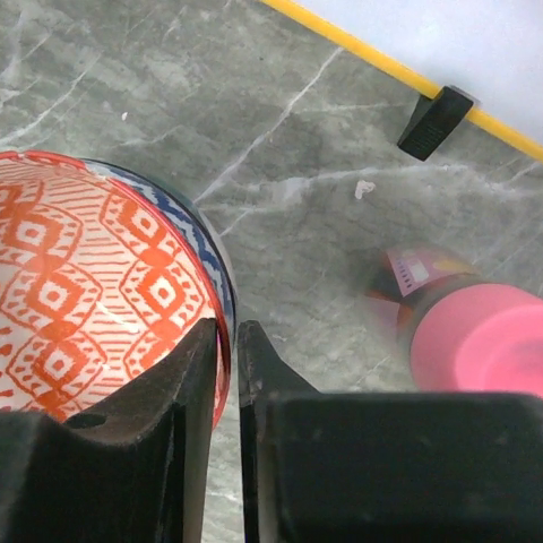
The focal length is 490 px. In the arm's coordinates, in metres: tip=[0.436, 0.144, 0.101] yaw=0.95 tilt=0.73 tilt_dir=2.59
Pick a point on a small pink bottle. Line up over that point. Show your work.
Small pink bottle: at (493, 339)
Going straight down, the gripper lands at: (248, 281)
Error right in the image ≈ 0.065 m
Error up in the image ≈ 0.007 m, ignoring height (the point only appears below the landing spot because of the viewpoint)
Image right, in the arm's axes = (cos(yaw), sin(yaw)) = (cos(0.95), sin(0.95)) = (0.582, 0.813)
Image up, in the arm's axes = (-sin(yaw), cos(yaw)) = (-0.813, 0.582)
Move = error right * image right + error up * image up = 0.065 * (0.582, 0.813) + 0.007 * (-0.813, 0.582) = (0.032, 0.057) m
Target = tip + move = (0.436, 0.144) + (0.032, 0.057) = (0.468, 0.201) m
Distance to move = sqrt(0.032^2 + 0.057^2) = 0.065 m
Lined up before the move (within 0.02 m)? 0.065 >= 0.02, so no
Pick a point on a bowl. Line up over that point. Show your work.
Bowl: at (67, 291)
Going straight down, the gripper lands at: (248, 281)
Error right in the image ≈ -0.065 m
Error up in the image ≈ 0.004 m
Image right, in the arm's axes = (cos(yaw), sin(yaw)) = (cos(0.95), sin(0.95)) = (0.582, 0.813)
Image up, in the arm's axes = (-sin(yaw), cos(yaw)) = (-0.813, 0.582)
Move = error right * image right + error up * image up = -0.065 * (0.582, 0.813) + 0.004 * (-0.813, 0.582) = (-0.041, -0.051) m
Target = tip + move = (0.436, 0.144) + (-0.041, -0.051) = (0.395, 0.093) m
Distance to move = sqrt((-0.041)^2 + (-0.051)^2) = 0.065 m
Lined up before the move (within 0.02 m)? 0.065 >= 0.02, so no
